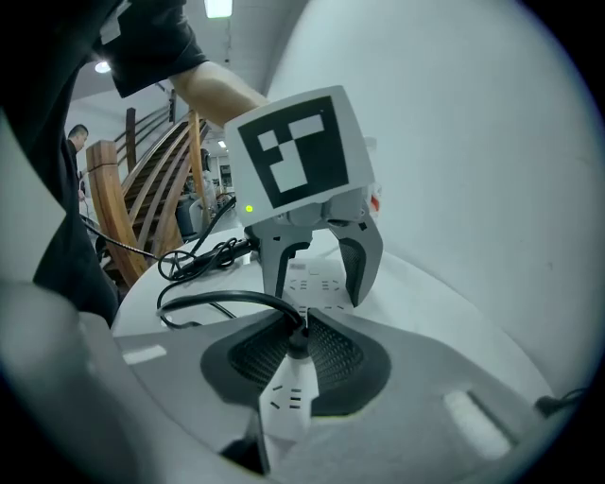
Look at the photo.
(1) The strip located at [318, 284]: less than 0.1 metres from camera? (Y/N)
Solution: N.
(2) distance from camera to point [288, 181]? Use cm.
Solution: About 8.2 centimetres from the camera.
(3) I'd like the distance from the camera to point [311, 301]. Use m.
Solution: About 0.162 metres.
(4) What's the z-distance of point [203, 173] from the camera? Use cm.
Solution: The camera is 237.1 centimetres from point [203, 173].
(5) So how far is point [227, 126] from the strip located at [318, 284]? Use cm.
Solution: It comes to 18.9 centimetres.
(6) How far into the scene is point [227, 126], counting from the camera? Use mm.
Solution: It's 61 millimetres away.
